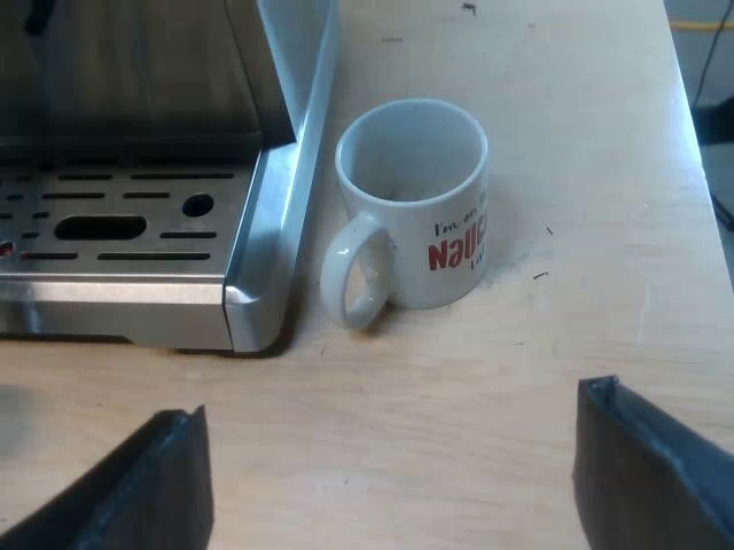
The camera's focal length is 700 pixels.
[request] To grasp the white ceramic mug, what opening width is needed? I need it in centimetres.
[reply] 7.9 centimeters
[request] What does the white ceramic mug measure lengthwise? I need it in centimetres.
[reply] 12.2 centimeters
